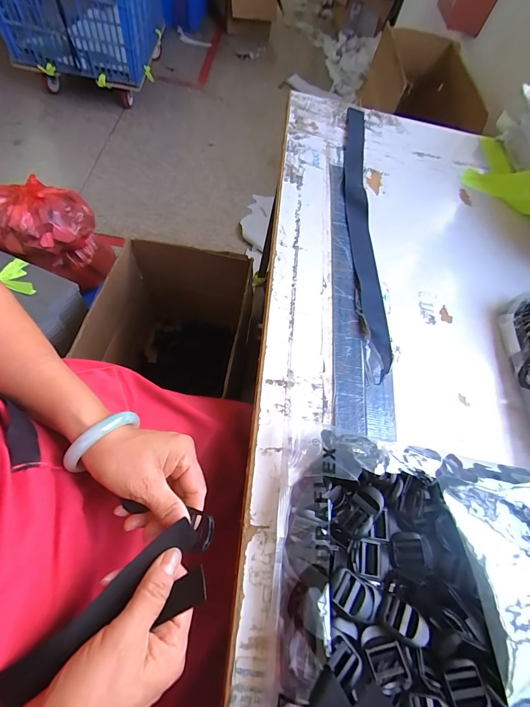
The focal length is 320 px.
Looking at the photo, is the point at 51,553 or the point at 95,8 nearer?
the point at 51,553

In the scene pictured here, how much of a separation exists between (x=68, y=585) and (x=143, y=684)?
0.317ft

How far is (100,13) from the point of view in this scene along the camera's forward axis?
1.345m

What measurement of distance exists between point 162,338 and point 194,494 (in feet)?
3.144

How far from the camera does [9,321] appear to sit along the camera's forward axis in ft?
0.990

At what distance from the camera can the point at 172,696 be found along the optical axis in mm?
315

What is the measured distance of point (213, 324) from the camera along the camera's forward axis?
1.126 metres

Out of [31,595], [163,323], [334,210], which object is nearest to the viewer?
[31,595]

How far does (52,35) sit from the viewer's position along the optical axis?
1.390 metres

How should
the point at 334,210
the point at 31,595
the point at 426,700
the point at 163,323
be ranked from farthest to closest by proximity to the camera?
the point at 163,323 → the point at 334,210 → the point at 426,700 → the point at 31,595

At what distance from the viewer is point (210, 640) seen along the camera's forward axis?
13.73 inches

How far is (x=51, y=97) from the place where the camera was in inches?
65.25

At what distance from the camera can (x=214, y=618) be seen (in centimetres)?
36.2

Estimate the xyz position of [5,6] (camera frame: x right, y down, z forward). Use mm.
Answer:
(-1053, -1408, 1312)

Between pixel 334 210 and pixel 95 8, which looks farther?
pixel 95 8

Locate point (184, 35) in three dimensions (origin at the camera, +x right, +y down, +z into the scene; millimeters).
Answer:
(-499, -1954, 1990)

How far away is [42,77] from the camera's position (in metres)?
1.623

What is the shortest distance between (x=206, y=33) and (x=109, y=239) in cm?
153.9

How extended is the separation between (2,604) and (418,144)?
3.056 feet

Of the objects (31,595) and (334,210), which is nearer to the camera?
(31,595)

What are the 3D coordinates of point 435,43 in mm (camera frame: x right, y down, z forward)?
(714, -1296, 1352)

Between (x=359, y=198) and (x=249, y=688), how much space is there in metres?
0.643

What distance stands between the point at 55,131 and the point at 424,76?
173.2 centimetres
